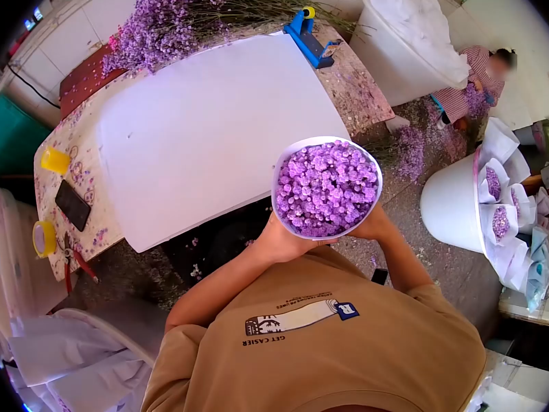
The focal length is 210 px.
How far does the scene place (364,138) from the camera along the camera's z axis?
1255 mm

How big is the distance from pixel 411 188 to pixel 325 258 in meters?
1.317

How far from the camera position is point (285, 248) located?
0.288 meters

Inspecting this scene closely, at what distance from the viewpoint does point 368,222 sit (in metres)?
0.342

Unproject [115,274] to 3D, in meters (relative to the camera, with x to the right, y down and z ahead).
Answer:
(-0.921, 0.379, 0.911)

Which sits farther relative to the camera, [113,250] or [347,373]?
[113,250]

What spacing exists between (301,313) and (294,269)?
4.48 inches

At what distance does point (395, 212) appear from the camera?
125.1cm

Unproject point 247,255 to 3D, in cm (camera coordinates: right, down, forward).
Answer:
(-4.3, 7.8, 33.0)

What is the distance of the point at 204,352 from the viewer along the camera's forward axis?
19.8 cm

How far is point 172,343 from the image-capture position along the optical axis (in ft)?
0.753

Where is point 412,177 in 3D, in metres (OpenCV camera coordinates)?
(0.973, -0.212, 1.256)

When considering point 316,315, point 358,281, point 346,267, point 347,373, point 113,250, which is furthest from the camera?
point 113,250

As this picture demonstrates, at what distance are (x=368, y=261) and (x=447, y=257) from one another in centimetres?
97.1

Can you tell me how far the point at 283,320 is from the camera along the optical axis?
0.234 metres

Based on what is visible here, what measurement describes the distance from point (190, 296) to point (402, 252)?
1.291 feet

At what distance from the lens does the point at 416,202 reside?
1.311 metres

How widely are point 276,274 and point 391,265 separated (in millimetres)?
238

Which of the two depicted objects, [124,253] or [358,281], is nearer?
[358,281]

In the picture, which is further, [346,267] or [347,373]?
[346,267]

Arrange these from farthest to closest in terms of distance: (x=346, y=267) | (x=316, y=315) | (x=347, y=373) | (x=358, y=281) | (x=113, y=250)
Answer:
(x=113, y=250) > (x=346, y=267) > (x=358, y=281) > (x=316, y=315) > (x=347, y=373)

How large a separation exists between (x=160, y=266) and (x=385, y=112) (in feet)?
3.561

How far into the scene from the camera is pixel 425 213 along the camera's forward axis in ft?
4.115
